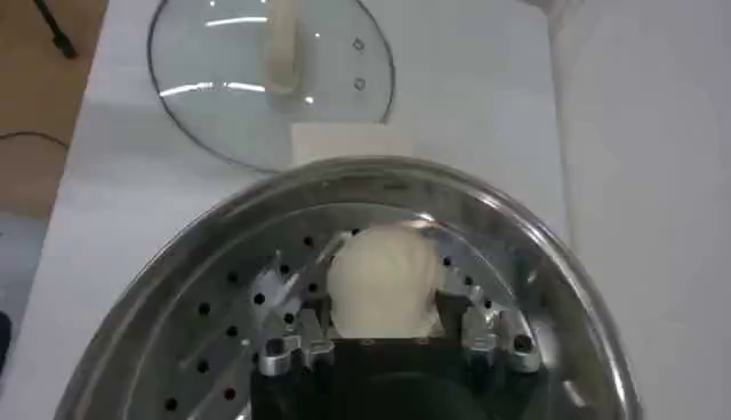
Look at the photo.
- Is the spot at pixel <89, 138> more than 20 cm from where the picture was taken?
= Yes.
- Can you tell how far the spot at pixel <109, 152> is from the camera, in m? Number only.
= 0.384
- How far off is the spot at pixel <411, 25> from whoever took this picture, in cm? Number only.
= 50.9
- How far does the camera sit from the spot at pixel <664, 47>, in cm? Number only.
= 41.8
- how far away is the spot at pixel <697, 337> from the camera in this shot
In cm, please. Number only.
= 35.2
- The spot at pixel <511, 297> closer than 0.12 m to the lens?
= No.
